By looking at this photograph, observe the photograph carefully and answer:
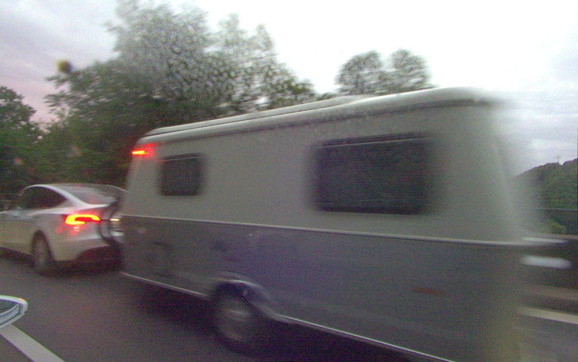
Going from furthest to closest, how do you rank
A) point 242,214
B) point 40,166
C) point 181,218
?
point 40,166, point 181,218, point 242,214

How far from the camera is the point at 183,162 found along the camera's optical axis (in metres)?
3.14

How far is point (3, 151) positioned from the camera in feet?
117

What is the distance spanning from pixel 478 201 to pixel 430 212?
27cm

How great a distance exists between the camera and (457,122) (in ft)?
5.96

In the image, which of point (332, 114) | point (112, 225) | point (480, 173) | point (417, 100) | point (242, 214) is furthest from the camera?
point (112, 225)

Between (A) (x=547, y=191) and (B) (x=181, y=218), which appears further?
(B) (x=181, y=218)

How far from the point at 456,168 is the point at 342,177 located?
0.74 m

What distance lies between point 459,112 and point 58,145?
65.8 meters

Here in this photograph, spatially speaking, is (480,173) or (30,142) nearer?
(480,173)

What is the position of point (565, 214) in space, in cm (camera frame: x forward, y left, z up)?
(153, -143, -14)

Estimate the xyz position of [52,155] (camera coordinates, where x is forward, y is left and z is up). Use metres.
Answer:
(49.83, 39.99, 5.09)

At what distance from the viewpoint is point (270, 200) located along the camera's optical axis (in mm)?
2500

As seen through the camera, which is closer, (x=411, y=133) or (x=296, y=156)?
(x=411, y=133)

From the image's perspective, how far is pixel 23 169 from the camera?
123 ft

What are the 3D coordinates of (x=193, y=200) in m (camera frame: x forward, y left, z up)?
(3.01, 0.98, -0.13)

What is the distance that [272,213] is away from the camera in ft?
8.09

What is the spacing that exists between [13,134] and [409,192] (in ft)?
168

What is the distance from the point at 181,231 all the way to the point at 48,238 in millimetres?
3686

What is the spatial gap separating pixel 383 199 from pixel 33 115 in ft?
221

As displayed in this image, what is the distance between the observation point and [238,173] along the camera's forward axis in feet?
9.05

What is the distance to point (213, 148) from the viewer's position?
2.91 m

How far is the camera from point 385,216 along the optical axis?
6.50 feet
